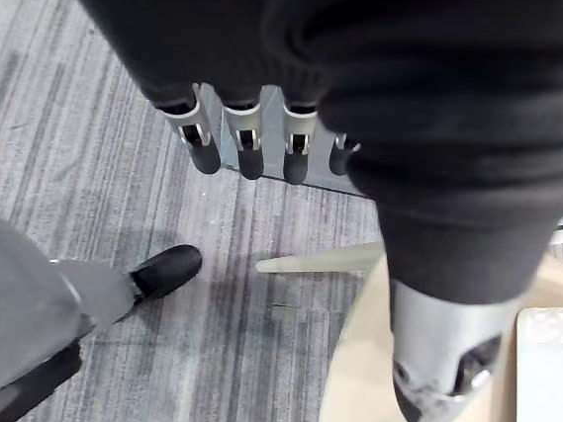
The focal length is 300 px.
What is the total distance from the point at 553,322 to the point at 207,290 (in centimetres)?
48.6

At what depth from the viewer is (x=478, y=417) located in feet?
0.65

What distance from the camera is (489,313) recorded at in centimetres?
6.7

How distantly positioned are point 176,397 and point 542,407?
509mm

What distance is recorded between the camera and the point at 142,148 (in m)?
0.57

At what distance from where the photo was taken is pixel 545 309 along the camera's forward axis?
221 millimetres

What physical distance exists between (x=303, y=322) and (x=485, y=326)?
554 mm

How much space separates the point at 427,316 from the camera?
0.07 meters

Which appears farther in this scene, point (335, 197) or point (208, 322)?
point (335, 197)

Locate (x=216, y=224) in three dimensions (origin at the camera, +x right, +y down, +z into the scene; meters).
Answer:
(-0.126, 0.028, 0.582)

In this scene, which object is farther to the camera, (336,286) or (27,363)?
(336,286)

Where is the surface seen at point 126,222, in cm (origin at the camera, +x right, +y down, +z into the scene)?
(-27.3, 2.2, 53.6)

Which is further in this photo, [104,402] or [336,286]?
[336,286]

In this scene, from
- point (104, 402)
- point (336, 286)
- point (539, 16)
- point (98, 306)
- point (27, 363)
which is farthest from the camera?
point (336, 286)

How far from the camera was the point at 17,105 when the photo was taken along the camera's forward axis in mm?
528

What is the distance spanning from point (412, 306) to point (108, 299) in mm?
390

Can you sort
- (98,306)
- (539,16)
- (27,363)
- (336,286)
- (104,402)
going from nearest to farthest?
(539,16) → (27,363) → (98,306) → (104,402) → (336,286)

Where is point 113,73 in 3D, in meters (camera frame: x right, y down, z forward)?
(-0.312, -0.254, 0.584)

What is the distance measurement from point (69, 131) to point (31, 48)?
0.17 meters

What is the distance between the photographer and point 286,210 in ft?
2.07

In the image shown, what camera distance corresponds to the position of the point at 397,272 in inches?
2.88

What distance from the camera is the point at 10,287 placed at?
0.631 feet
